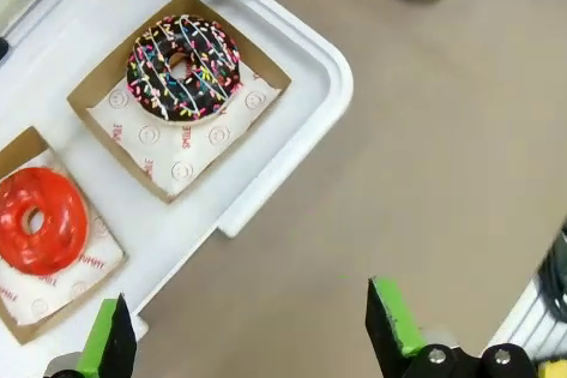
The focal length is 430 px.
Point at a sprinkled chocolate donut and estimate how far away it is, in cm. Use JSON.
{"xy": [197, 97], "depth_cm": 33.6}
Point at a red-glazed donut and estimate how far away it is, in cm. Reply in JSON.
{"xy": [31, 191], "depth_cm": 32.2}
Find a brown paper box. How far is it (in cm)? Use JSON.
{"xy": [107, 75], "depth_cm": 35.9}
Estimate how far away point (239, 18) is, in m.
0.37
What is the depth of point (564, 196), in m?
0.36
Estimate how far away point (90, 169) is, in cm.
36.2
